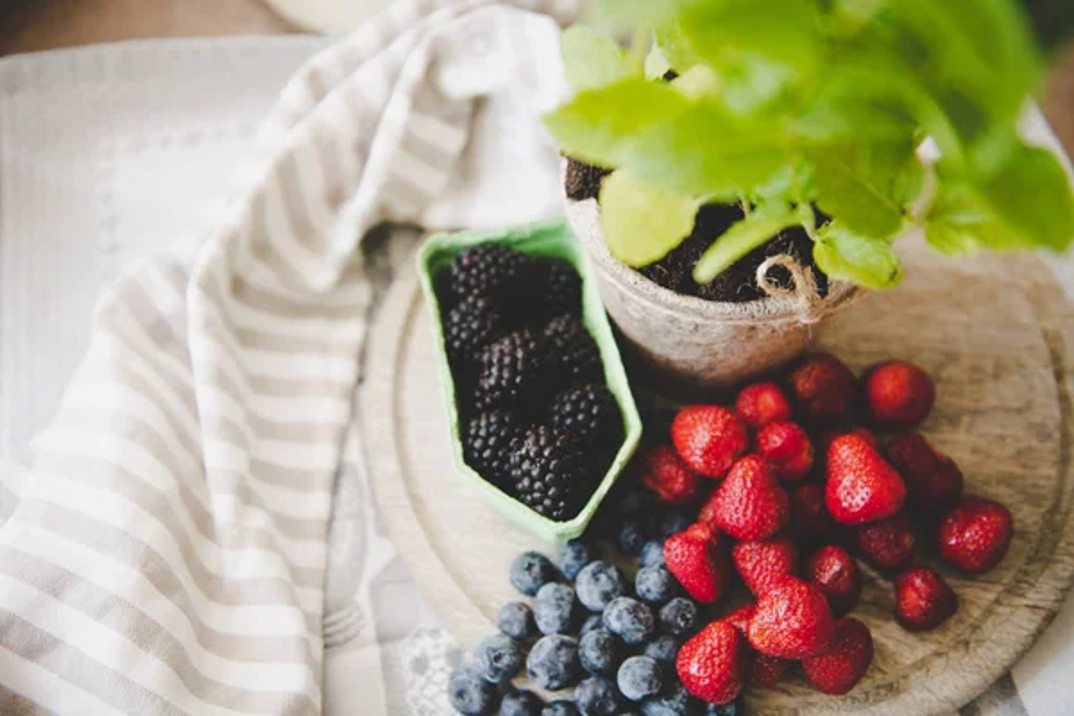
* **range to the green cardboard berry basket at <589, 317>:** 49.6 cm
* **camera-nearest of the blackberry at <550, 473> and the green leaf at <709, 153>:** the green leaf
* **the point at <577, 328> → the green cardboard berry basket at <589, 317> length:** 1.4 cm
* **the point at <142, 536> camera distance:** 45.2 cm
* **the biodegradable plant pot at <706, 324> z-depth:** 42.9 cm
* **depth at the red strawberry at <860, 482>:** 43.6 cm
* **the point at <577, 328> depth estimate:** 48.5 cm
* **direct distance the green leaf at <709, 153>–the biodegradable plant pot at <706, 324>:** 11.8 cm
